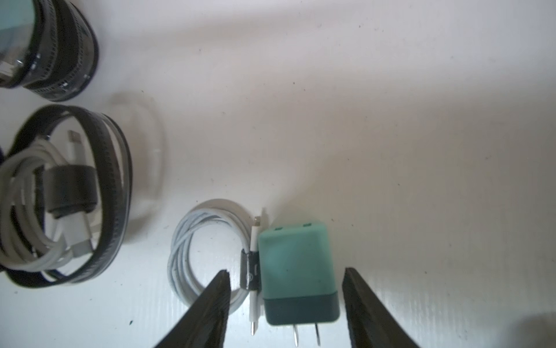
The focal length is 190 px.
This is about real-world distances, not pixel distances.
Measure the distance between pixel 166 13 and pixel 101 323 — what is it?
236 mm

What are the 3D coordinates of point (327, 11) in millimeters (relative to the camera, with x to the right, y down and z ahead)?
(33, -111, 145)

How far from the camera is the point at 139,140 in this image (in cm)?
15.8

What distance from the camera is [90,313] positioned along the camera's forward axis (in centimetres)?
14.8

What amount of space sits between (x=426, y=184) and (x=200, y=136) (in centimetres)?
16.0

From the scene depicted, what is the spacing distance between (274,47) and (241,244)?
0.454 ft

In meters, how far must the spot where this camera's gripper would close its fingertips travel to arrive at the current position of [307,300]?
0.018

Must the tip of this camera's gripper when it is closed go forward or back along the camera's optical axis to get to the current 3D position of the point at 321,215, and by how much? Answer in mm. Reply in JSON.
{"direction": "forward", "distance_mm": 36}

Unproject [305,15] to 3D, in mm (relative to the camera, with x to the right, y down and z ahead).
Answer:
(18, -110, 147)

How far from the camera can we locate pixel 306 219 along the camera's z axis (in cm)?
13.2

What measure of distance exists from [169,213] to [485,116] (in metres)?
0.223

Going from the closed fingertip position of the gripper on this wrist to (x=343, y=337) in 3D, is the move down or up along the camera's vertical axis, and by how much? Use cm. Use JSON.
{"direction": "down", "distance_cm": 4.7}

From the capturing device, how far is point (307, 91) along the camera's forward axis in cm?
14.1

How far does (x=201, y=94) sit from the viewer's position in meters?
0.153

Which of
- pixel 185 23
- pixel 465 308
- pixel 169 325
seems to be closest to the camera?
pixel 465 308

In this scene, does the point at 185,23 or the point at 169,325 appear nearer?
the point at 169,325

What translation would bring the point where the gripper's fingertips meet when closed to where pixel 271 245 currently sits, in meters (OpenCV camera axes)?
(-0.007, -0.013, 0.011)

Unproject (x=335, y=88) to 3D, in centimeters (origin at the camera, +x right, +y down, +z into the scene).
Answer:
(3.8, -5.4, 13.8)

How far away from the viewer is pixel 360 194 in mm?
129

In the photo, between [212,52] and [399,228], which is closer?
[399,228]

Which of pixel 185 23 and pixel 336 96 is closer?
pixel 336 96

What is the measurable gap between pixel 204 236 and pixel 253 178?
0.176 ft

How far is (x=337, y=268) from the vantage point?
0.127m

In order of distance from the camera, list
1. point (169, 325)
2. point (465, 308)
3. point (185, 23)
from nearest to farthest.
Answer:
point (465, 308), point (169, 325), point (185, 23)

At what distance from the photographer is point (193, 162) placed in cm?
14.8

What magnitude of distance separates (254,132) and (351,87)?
0.244 ft

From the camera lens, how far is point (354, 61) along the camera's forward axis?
13.8 centimetres
